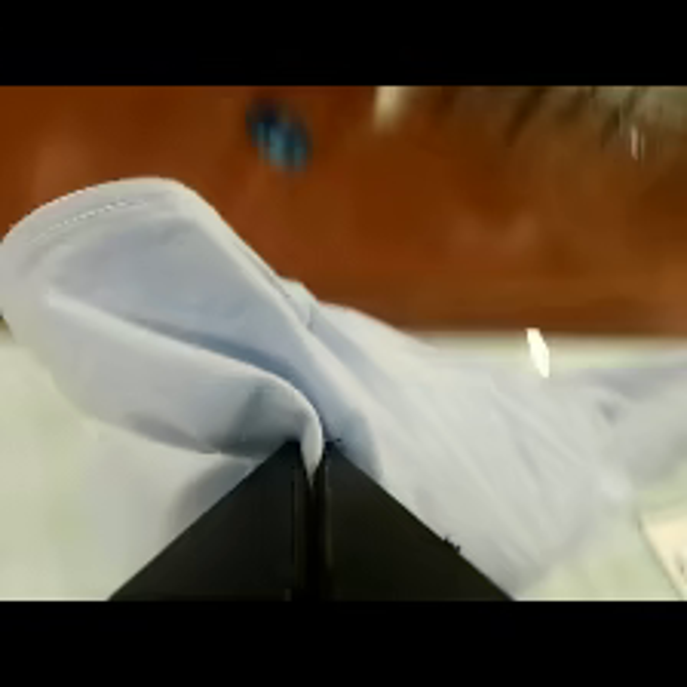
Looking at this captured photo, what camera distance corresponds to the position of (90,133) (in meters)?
0.80

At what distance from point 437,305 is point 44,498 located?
53.6cm

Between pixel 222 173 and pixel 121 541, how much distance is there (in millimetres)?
476

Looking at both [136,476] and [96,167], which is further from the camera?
[96,167]

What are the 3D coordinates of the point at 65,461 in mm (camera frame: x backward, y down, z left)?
(-595, 86, 205)

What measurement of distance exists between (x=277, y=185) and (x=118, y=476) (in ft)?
1.51

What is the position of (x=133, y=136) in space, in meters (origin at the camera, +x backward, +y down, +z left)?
(-0.841, -0.250, 0.213)

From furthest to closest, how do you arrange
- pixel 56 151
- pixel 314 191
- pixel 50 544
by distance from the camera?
1. pixel 314 191
2. pixel 56 151
3. pixel 50 544

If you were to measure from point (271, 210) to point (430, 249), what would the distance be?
22.1cm

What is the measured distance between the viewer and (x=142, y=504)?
60.7 centimetres

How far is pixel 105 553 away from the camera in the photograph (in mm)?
575

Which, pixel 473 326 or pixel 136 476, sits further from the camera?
pixel 473 326

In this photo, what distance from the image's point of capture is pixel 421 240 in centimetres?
97.2

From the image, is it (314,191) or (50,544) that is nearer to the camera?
(50,544)

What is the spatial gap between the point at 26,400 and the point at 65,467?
6.6 cm

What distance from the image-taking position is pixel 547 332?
3.259 feet

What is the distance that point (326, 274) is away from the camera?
871 millimetres

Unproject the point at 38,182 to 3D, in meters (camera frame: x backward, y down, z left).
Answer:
(-0.721, -0.170, 0.276)

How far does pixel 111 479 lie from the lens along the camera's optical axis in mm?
606

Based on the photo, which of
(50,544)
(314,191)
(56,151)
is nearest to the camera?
(50,544)

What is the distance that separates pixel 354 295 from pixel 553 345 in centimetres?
30.0

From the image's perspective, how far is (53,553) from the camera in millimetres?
555

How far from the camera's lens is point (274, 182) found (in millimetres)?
927
